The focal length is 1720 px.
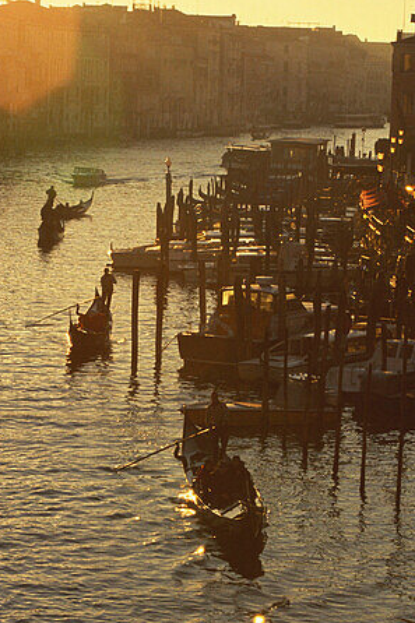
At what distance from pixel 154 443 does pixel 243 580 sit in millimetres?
10257

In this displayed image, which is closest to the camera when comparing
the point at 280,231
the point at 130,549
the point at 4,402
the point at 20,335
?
the point at 130,549

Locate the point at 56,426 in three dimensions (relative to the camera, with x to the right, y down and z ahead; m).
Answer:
(-3.45, 2.64, 39.15)

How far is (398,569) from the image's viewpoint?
28.4 metres

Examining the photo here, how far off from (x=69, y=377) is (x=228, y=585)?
1929 cm

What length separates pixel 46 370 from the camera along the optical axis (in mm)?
46919

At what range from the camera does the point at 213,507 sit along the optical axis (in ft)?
98.3

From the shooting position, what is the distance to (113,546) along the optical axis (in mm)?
29276

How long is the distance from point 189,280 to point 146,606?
43.9m

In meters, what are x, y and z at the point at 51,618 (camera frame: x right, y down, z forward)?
(-2.34, 4.59, 25.52)

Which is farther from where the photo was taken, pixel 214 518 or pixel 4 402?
pixel 4 402

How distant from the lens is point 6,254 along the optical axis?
75.8 meters

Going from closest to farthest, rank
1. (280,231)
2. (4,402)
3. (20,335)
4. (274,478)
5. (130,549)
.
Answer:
(130,549), (274,478), (4,402), (20,335), (280,231)

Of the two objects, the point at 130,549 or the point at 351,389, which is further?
the point at 351,389

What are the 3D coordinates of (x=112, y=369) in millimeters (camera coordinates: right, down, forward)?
(-2644, 1615, 47739)

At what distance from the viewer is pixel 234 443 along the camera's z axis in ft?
124

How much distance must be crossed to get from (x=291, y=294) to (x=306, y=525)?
24127 millimetres

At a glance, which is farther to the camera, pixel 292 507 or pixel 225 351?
pixel 225 351

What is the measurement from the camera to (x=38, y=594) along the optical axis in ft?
87.3

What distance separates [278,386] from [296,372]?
145cm

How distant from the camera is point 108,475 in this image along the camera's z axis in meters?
34.5

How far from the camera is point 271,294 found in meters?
52.4

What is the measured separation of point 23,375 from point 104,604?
66.7ft
